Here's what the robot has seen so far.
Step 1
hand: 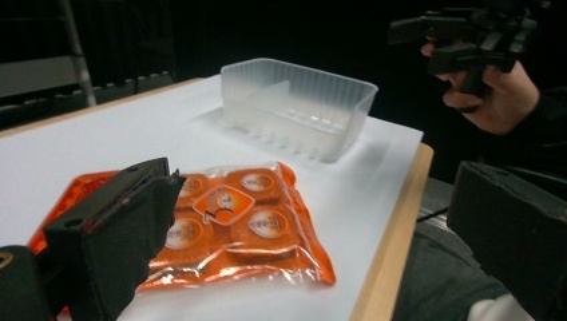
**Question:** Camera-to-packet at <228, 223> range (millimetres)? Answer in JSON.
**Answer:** {"estimate_mm": 272}

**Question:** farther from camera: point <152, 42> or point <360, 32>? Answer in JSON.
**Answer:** {"estimate": "point <152, 42>"}

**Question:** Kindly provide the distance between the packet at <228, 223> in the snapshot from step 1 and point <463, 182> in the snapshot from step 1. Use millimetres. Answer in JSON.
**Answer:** {"estimate_mm": 219}

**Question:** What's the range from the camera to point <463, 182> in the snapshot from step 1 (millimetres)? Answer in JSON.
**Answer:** {"estimate_mm": 88}

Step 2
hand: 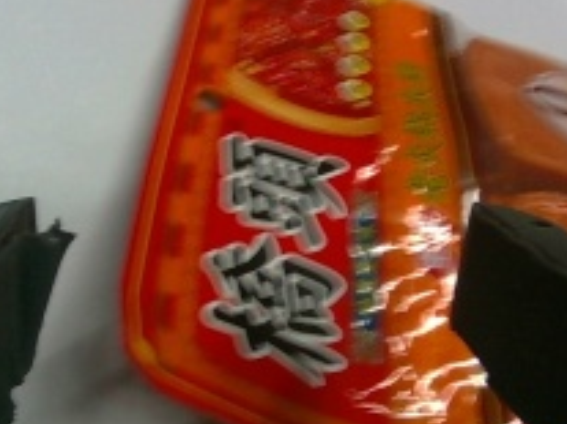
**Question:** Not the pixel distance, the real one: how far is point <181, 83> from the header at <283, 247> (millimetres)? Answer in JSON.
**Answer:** {"estimate_mm": 55}

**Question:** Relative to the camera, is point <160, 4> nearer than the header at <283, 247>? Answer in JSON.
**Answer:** {"estimate": false}

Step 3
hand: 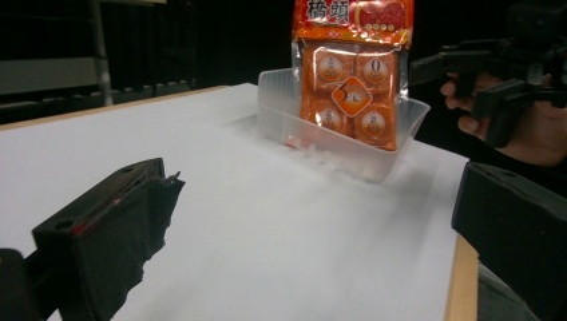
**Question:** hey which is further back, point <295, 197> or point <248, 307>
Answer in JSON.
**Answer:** {"estimate": "point <295, 197>"}

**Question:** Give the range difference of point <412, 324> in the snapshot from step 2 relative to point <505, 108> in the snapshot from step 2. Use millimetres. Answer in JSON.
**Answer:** {"estimate_mm": -51}

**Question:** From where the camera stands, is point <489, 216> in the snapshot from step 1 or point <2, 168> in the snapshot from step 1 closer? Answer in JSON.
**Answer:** {"estimate": "point <489, 216> in the snapshot from step 1"}

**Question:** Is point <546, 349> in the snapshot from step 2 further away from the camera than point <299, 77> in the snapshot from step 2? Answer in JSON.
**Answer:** {"estimate": false}

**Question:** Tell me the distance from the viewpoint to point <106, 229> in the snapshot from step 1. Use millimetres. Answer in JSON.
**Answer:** {"estimate_mm": 60}

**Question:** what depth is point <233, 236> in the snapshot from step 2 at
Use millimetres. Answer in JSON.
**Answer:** {"estimate_mm": 135}

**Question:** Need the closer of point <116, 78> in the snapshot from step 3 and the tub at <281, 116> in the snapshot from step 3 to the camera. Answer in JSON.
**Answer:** {"estimate": "tub at <281, 116> in the snapshot from step 3"}

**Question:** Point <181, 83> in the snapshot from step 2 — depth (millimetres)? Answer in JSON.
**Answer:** {"estimate_mm": 159}

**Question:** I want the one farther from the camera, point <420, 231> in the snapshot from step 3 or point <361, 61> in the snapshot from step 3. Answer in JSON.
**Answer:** {"estimate": "point <361, 61> in the snapshot from step 3"}

